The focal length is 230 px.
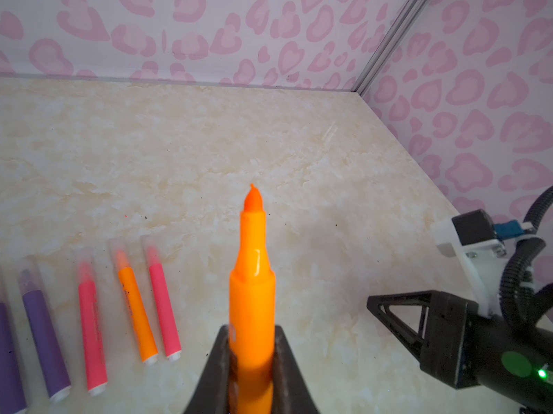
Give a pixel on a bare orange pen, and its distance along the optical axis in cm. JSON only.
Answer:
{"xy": [252, 273], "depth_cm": 6.9}

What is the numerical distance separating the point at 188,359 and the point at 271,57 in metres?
0.60

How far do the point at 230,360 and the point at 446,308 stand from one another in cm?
22.4

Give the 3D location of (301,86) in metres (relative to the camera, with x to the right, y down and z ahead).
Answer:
(0.069, -0.328, 0.685)

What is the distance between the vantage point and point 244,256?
69 millimetres

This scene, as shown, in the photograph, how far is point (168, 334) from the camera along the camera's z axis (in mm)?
234

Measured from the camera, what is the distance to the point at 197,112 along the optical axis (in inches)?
17.42

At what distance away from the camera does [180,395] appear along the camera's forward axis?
0.22 meters

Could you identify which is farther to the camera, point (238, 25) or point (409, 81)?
point (409, 81)

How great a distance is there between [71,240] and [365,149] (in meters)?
0.60

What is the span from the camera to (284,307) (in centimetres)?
31.0

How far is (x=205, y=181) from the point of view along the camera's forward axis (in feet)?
1.20

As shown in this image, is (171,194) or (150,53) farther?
(150,53)

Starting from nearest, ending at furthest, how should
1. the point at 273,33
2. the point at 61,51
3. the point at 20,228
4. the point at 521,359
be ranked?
the point at 521,359
the point at 20,228
the point at 61,51
the point at 273,33

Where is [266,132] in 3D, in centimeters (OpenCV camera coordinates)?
(-2.3, -14.7, 49.0)

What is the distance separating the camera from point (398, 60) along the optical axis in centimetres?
70.6

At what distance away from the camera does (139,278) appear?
0.26m

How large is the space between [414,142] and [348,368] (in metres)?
0.62
